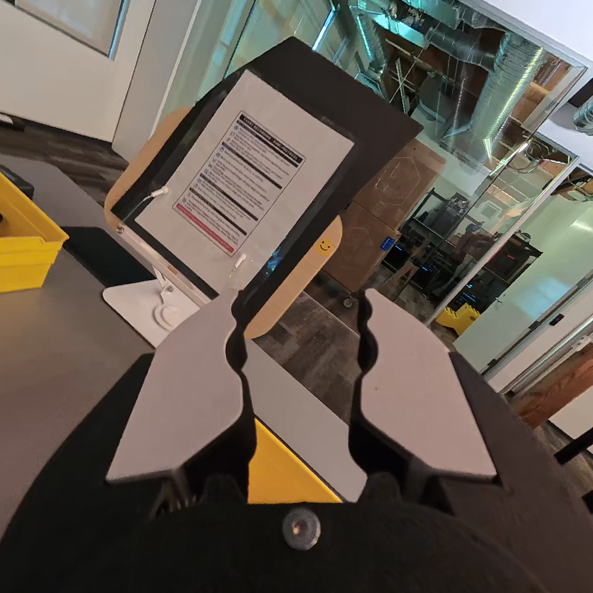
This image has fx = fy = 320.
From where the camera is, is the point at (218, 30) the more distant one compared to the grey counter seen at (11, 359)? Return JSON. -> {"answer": true}
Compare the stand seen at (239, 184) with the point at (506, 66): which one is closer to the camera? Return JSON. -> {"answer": "stand seen at (239, 184)"}
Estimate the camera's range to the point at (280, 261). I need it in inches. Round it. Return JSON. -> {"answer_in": 18}
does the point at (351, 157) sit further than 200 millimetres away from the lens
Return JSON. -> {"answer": true}
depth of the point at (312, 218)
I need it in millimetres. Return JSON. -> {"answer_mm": 450}
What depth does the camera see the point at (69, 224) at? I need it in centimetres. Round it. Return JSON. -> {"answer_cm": 66}
